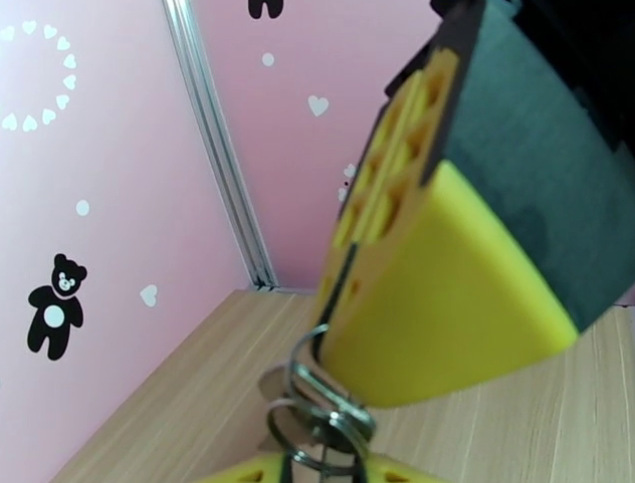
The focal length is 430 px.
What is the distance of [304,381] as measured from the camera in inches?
2.95

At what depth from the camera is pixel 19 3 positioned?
410mm

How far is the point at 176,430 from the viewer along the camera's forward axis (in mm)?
496

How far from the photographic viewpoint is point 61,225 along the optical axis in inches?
20.34

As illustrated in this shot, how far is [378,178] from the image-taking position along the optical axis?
0.079 m

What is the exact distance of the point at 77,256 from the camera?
0.540 metres

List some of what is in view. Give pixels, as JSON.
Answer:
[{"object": "keyring", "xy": [323, 421]}]

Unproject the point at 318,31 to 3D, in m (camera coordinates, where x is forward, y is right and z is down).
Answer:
(0.593, 0.000, -0.324)

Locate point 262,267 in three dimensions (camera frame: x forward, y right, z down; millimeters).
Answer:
(862, -112, 53)

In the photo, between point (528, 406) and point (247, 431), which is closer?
point (528, 406)

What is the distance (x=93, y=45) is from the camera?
1.783 ft

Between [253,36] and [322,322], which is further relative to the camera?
[253,36]

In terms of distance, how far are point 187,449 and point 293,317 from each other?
0.921 ft

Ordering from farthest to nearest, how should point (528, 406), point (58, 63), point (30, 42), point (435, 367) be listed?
point (58, 63)
point (30, 42)
point (528, 406)
point (435, 367)

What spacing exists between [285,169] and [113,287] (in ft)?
1.174

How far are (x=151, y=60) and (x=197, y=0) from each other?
5.64 inches

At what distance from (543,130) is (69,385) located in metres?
0.638

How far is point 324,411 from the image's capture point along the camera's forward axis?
0.073m
